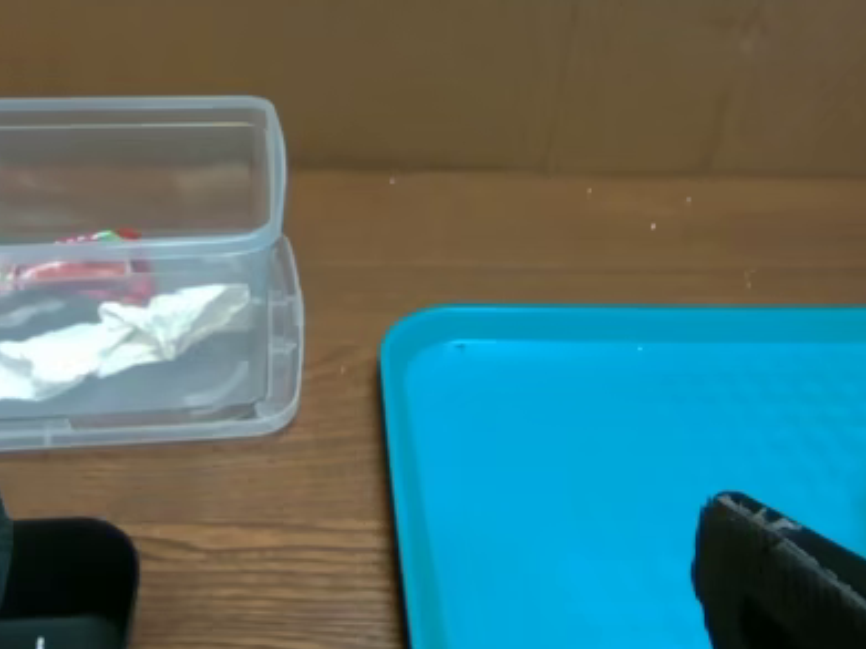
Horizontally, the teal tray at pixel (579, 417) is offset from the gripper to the right.
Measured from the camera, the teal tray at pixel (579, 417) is 13.9 inches away.
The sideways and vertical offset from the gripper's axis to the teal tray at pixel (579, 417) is 4.3 inches to the right and 5.9 inches down.
